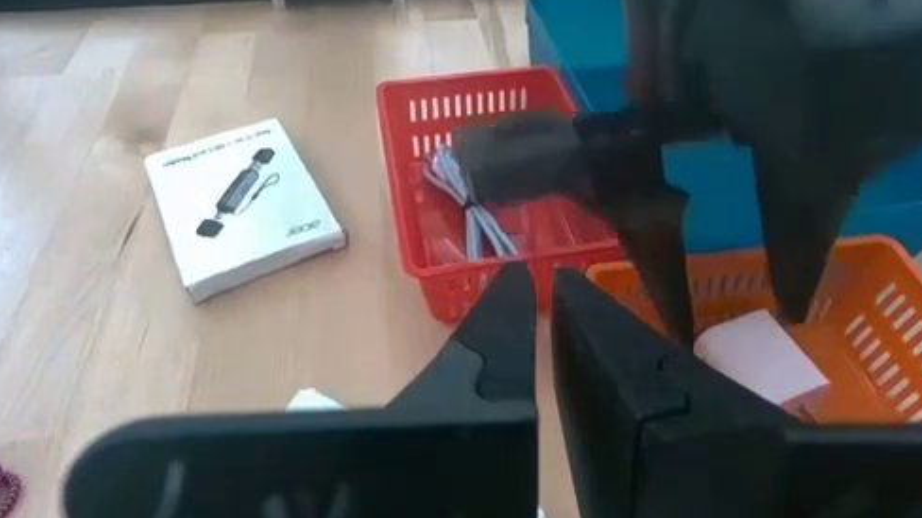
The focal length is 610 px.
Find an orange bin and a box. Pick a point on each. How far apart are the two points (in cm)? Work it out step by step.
Orange bin: pixel (902, 358), depth ≈ 27.5 cm
Box: pixel (246, 216), depth ≈ 34.7 cm
Gap in the image plane ≈ 33.2 cm
Depth gap = 34.7 - 27.5 = 7.2 cm
Distance = √(gap in the image plane² + depth gap²) = √(33.2² + 7.2²) = 34.0 cm
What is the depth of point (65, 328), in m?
0.305
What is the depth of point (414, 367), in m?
0.302
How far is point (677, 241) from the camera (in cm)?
21.9
